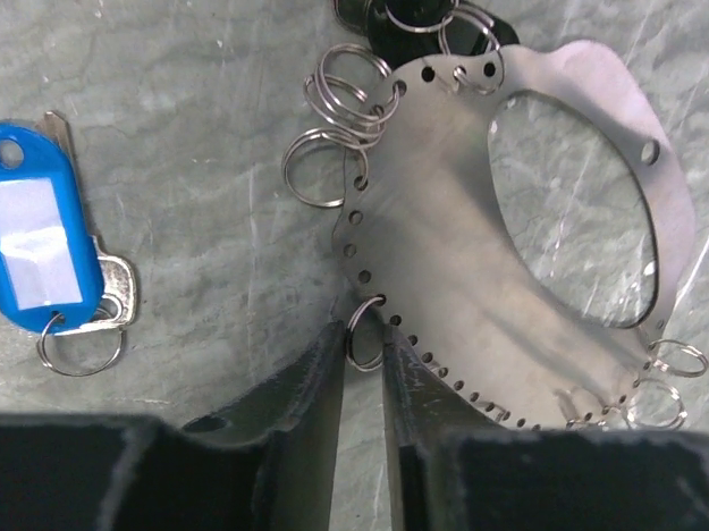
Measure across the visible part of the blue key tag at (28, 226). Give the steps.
Actual size ≈ 4.9 cm
Opposite edges: (0, 122), (58, 332)
Size in the image = √((58 - 0)² + (332 - 122)²) = 218 px
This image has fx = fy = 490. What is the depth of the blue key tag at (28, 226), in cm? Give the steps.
Distance from the camera = focal length · actual size / size in the image = 490 · 4.9 / 218 = 11.0 cm
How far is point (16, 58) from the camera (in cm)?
10.4
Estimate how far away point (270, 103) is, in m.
0.125
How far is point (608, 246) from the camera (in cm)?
18.3
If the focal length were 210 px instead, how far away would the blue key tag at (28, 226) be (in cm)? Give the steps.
Distance from the camera = focal length · actual size / size in the image = 210 · 4.9 / 218 = 4.7 cm
